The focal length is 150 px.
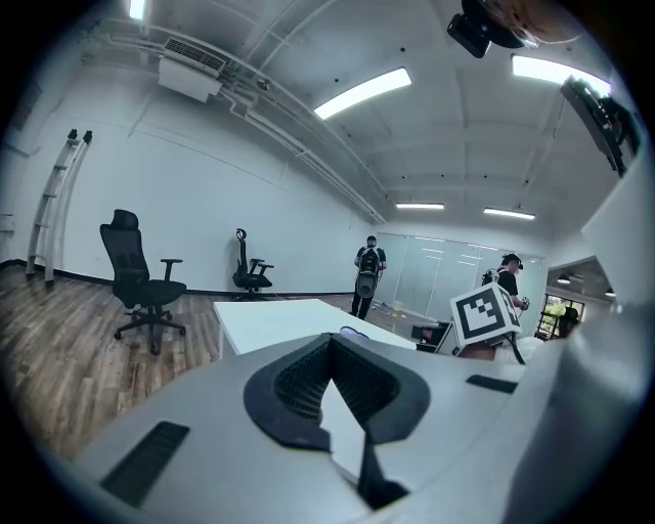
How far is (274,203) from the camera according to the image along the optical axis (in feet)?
8.80

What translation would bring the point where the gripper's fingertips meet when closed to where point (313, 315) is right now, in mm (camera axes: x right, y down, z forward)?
(-75, 197, 576)

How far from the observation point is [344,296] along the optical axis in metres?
4.48

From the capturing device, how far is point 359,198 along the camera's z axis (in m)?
3.65

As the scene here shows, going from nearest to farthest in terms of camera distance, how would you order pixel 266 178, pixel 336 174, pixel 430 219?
1. pixel 266 178
2. pixel 336 174
3. pixel 430 219

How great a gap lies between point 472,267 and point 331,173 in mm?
4357

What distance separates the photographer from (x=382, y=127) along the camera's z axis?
235.4cm

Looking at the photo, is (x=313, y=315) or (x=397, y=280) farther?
(x=397, y=280)

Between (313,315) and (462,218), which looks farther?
(462,218)

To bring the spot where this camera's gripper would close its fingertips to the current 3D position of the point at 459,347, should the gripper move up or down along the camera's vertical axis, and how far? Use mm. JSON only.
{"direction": "down", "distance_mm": 53}

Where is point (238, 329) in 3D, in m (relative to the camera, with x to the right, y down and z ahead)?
(-0.269, 0.204, 0.406)

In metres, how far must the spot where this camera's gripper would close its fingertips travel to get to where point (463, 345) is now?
0.16

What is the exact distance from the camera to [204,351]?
1008mm

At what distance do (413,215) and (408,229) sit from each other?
0.52 m

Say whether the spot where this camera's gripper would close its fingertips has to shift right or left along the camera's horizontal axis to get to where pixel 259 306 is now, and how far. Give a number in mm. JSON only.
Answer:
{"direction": "left", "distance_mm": 307}

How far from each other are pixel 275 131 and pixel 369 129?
73.90 inches

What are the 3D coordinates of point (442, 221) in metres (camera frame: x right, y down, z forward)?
(3.442, -1.207, 3.945)

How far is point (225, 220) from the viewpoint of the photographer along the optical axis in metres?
2.12

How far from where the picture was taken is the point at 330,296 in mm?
4145

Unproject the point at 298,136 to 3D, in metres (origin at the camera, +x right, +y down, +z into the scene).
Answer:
(-0.582, -2.445, 2.498)

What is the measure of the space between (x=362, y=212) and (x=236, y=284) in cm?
418.7

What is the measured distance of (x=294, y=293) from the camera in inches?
131.70

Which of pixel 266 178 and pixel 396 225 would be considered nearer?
pixel 266 178

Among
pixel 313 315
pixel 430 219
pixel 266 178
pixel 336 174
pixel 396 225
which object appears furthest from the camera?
pixel 396 225

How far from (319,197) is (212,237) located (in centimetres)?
241.2

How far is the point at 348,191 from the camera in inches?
138.98

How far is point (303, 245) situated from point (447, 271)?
3.98 meters
